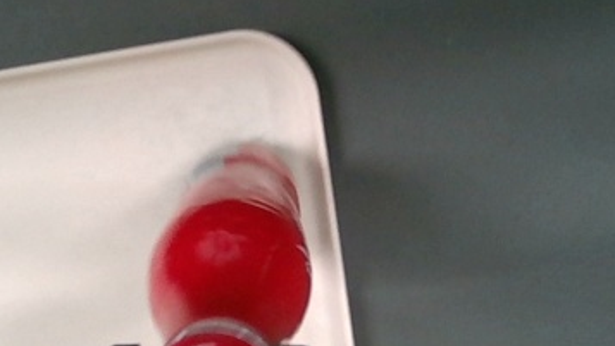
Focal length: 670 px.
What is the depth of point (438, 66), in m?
0.305
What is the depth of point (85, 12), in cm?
31.9
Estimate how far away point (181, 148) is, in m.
0.320
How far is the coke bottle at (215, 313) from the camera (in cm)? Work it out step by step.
Real size ≈ 4.4 cm
Endpoints: (152, 313), (304, 313)
Size in the image = 304 − 152 = 152 px
Depth = focal length × real size ÷ size in the image = 670 × 4.4 ÷ 152 = 19.4 cm
